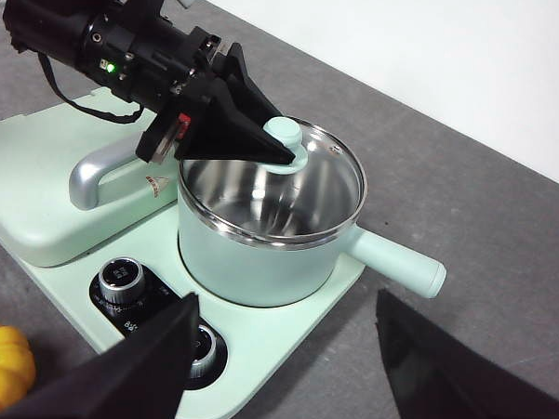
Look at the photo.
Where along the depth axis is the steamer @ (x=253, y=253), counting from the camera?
30.3cm
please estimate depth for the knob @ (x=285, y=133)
32.4cm
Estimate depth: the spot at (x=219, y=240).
30.4cm
